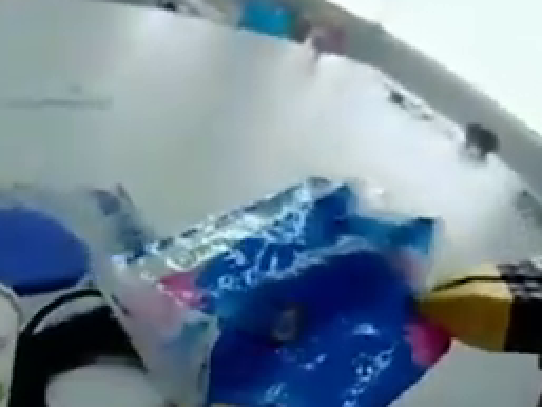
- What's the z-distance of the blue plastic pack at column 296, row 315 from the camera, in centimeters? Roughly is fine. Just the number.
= 16
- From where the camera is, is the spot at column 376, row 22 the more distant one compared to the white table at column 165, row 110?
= Yes.
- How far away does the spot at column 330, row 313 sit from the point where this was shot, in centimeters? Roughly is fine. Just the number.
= 17
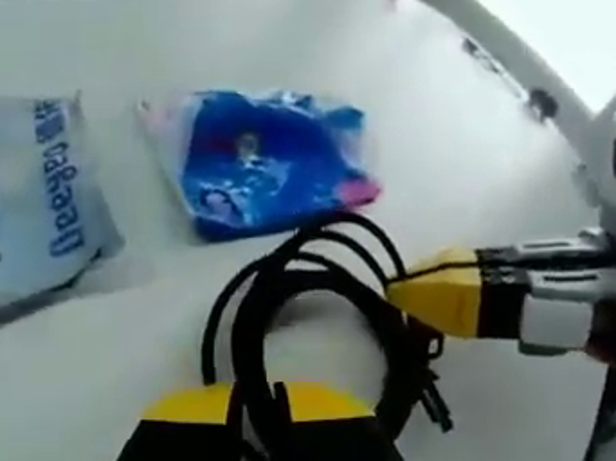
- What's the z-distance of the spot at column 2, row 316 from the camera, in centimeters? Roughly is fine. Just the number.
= 10
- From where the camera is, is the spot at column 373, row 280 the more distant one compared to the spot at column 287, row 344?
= Yes.
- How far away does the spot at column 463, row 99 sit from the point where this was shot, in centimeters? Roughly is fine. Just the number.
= 58
